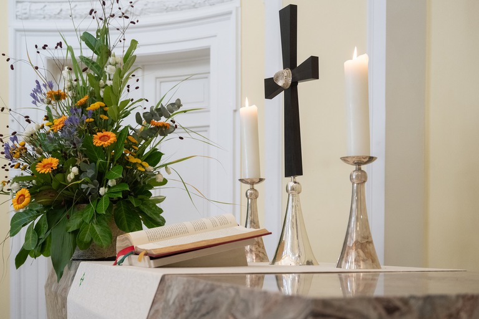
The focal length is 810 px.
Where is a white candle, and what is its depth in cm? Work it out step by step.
Position in the image: (357, 105)
Edge pixels: (355, 48), (358, 155)
Size in pixels = √((358 - 355)² + (155 - 48)²) = 107 px
True size ≈ 21.8 cm
Depth = focal length · true size / size in pixels = 810 · 21.8 / 107 = 165.0 cm
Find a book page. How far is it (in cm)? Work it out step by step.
Position in the image: (199, 241)
Edge pixels: (136, 251), (269, 232)
Size in pixels = √((269 - 136)² + (251 - 232)²) = 134 px
True size ≈ 25.6 cm
Depth = focal length · true size / size in pixels = 810 · 25.6 / 134 = 154.7 cm
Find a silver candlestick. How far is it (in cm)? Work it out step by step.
Position in the image: (358, 222)
Edge pixels: (358, 156), (358, 268)
Size in pixels = 268 - 156 = 112 px
True size ≈ 22.4 cm
Depth = focal length · true size / size in pixels = 810 · 22.4 / 112 = 162.0 cm
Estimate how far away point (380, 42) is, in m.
2.405
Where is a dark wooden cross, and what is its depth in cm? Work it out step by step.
Position in the image: (292, 89)
Edge pixels: (290, 4), (292, 175)
Size in pixels = √((292 - 290)² + (175 - 4)²) = 171 px
True size ≈ 41.8 cm
Depth = focal length · true size / size in pixels = 810 · 41.8 / 171 = 198.0 cm
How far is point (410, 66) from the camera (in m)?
2.424
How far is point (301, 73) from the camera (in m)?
1.930
